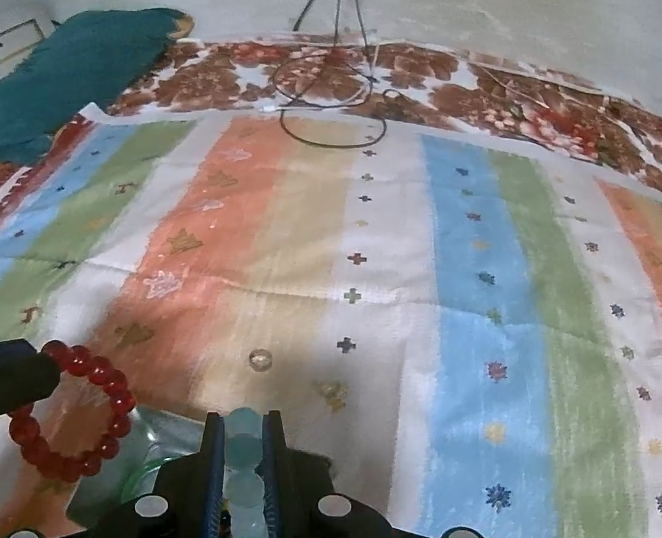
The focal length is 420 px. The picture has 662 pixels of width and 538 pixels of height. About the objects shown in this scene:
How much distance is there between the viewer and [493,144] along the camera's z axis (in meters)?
0.68

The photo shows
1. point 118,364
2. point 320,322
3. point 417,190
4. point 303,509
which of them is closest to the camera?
point 303,509

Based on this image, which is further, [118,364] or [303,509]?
[118,364]

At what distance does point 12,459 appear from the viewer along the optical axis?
233 mm

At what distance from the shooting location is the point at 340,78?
0.81m

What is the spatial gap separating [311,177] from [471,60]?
0.60m

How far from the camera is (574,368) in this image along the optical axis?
35.0cm

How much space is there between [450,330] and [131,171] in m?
0.50

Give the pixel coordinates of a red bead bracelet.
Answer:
(78, 413)

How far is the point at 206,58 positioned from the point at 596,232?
881mm

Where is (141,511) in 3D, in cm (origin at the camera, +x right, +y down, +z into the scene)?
(-3.5, 4.6, 6.4)

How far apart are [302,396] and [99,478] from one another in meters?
0.17

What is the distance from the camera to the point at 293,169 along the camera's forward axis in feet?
1.86

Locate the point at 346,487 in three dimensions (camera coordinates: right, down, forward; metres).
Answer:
(0.016, 0.151, 0.264)

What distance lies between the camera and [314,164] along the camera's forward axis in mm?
577

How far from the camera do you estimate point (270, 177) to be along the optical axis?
54.8cm

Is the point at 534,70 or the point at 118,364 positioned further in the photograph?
the point at 534,70

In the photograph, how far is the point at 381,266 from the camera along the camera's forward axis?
431 millimetres
